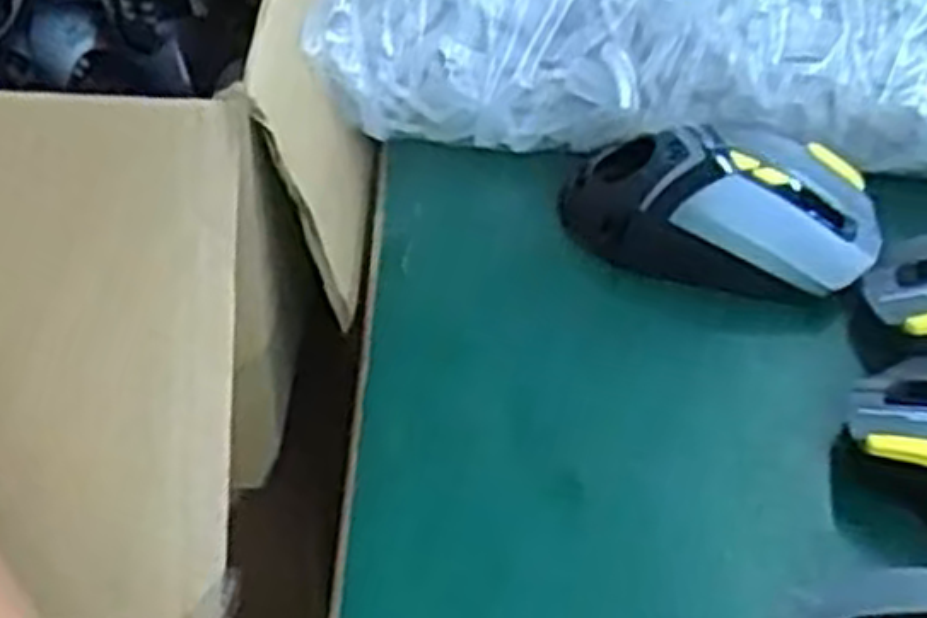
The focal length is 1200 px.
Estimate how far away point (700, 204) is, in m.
0.444
